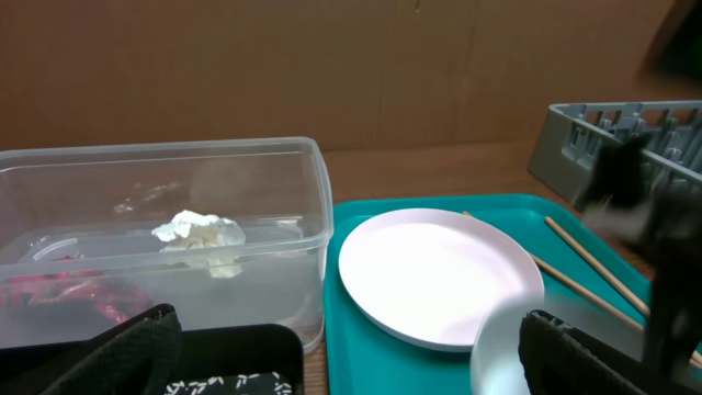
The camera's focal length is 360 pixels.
Input: Depth reading at the rack at (565, 125)? Answer in metres. Round it. Format: JSON
Output: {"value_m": 0.49}
Input: What depth does the camera see pixel (45, 268) at? Answer in metres. Round it. Format: JSON
Output: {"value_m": 0.21}
Input: Which is nearer in depth, pixel (337, 90) or pixel (598, 281)? Format: JSON
Output: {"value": "pixel (598, 281)"}
Input: Need depth of pixel (342, 289) from the camera. Answer in metres. Round it. Format: JSON
Output: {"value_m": 0.33}
